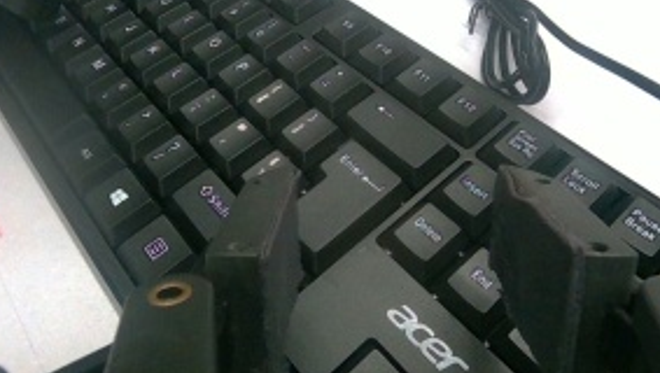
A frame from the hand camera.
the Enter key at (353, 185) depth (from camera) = 15 cm.
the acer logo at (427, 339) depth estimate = 12 cm.
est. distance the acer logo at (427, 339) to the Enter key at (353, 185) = 5 cm.
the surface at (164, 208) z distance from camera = 16 cm.
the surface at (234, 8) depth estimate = 20 cm.
